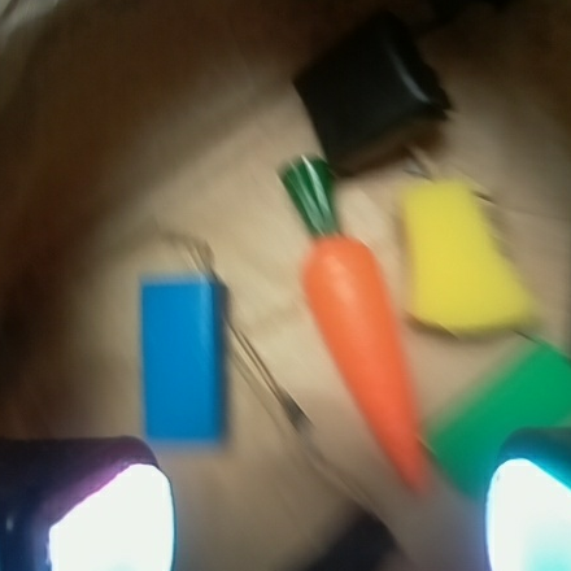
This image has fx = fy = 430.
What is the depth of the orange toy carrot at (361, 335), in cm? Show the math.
True size ~ 13.0 cm
Edge pixels: (298, 160), (418, 490)
Size in the image = sqrt((418 - 298)**2 + (490 - 160)**2) = 351 px
Depth = focal length * true size / size in the image = 430 * 13.0 / 351 = 15.9 cm
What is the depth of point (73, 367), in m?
0.173
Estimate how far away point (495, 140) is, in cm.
17.3
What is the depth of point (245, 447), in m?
0.166
